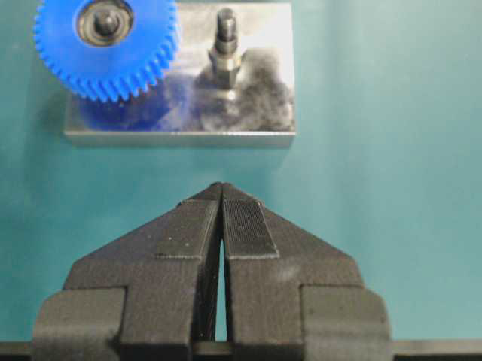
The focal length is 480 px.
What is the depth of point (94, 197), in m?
0.318
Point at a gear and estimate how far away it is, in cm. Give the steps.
Pixel: (113, 52)
Endpoints: (38, 51), (175, 51)
Apparent size = 175 - 38 = 137 px
Actual size ~ 7.8 cm
Depth = focal length * actual size / apparent size = 480 * 7.8 / 137 = 27.3 cm
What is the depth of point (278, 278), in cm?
8.1
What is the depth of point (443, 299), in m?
0.297
